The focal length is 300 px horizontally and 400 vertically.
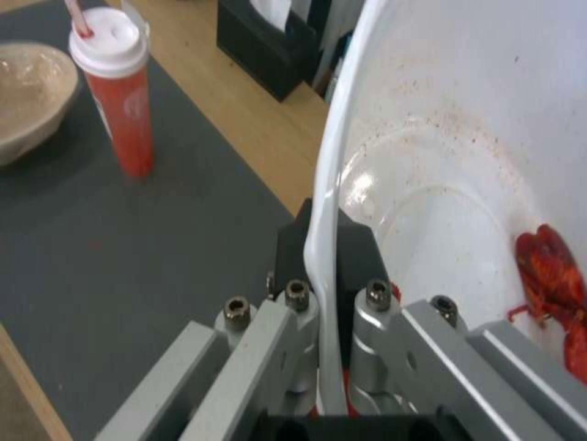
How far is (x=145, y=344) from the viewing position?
1.383ft

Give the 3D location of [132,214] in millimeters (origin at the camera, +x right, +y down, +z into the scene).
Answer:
(-272, -7, 495)

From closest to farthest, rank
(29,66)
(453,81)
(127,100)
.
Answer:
(453,81)
(127,100)
(29,66)

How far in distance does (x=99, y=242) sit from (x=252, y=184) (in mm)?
268

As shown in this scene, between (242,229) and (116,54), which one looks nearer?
(116,54)

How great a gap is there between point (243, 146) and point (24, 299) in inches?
15.54

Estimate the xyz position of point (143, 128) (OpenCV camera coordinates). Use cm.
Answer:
(-23.7, -10.8, 46.4)

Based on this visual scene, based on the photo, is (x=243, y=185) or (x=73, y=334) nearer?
(x=73, y=334)

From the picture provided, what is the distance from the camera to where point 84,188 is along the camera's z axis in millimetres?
489

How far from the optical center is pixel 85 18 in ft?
1.207

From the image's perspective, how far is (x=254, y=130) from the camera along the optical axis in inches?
25.61

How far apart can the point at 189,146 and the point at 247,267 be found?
22.2cm

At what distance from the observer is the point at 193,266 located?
0.487 m

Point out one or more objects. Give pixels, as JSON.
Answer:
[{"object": "large white bowl", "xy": [465, 160]}]

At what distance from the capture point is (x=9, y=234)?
43.1 cm

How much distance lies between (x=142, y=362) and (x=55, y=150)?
0.322m

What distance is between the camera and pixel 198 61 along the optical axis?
69.0 cm

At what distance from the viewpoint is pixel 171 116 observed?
0.600 m
